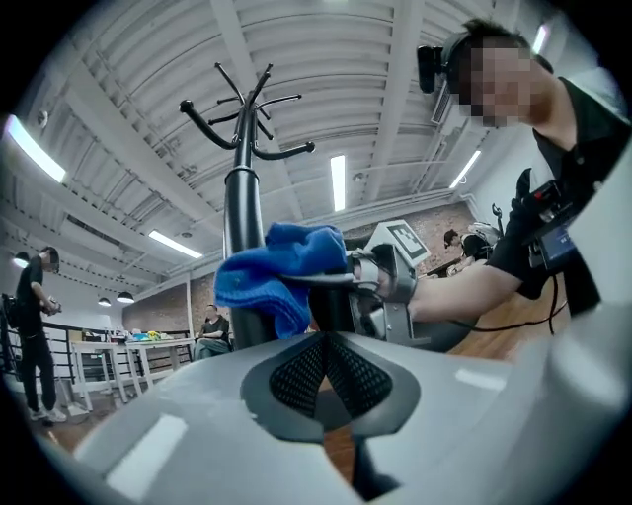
1. distance from camera to the spot at pixel <210, 314>? A rough figure will do.
Depth: 2.2 meters.
2. The spot at pixel <448, 219> and the spot at pixel <349, 187>: which one is nearer to the camera?
The spot at pixel <349, 187> is closer.
3. The spot at pixel <186, 307> or the spot at pixel <420, 173>, which one's closer?
Should be the spot at pixel <420, 173>.
4. If you measured straight from the spot at pixel <448, 219> to the spot at pixel <210, 314> with a ruler, what would you get? A rough figure will do.
My estimate is 6.1 meters.
